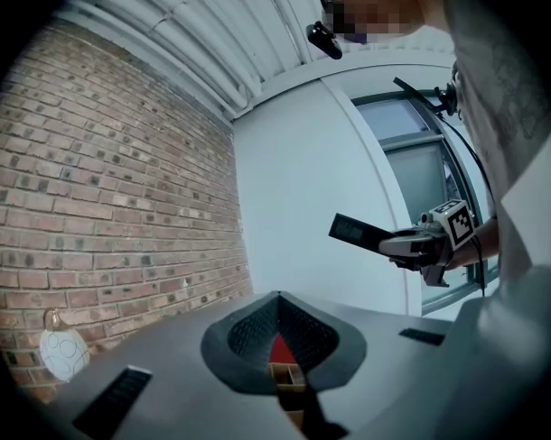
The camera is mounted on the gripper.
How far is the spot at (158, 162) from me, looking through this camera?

Looks like 55.8 cm.

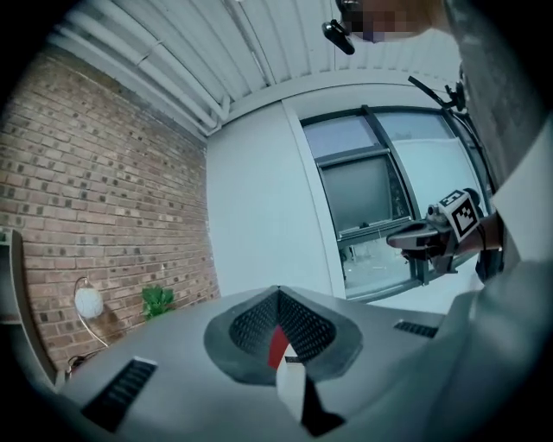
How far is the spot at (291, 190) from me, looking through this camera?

Looks like 108.0 cm.

